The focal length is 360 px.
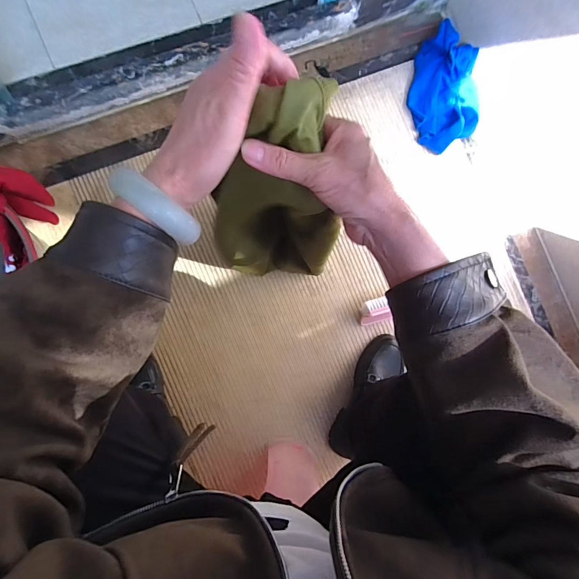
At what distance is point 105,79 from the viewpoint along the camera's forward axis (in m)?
0.636

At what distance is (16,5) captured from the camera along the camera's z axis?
0.685 m

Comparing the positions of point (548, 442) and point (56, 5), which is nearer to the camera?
point (548, 442)

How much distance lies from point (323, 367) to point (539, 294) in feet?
1.585

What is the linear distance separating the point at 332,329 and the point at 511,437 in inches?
18.90

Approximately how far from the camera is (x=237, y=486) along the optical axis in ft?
2.199

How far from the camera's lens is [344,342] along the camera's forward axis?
0.702 metres

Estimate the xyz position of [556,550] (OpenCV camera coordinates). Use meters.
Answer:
(0.145, 0.142, 0.194)

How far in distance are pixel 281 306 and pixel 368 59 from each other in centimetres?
56.6

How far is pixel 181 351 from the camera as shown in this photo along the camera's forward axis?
0.663 metres

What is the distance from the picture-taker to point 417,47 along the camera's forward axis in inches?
31.32

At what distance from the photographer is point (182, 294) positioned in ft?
2.176

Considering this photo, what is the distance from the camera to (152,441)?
0.361m

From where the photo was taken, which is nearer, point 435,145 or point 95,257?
point 95,257

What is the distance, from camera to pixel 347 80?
76.5cm

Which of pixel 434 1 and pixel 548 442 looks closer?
pixel 548 442

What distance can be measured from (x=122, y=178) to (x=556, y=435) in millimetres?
304

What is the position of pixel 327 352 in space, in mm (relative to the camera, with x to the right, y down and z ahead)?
(74, 122, 698)

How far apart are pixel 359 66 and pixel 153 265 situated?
745 mm

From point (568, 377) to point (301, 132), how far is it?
0.245 m

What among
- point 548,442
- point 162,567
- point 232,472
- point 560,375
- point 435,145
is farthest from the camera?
point 435,145

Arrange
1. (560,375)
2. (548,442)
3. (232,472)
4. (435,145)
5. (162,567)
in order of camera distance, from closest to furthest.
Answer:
(162,567), (548,442), (560,375), (232,472), (435,145)

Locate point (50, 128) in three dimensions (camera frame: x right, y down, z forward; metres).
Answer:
(-0.441, -0.298, 0.662)
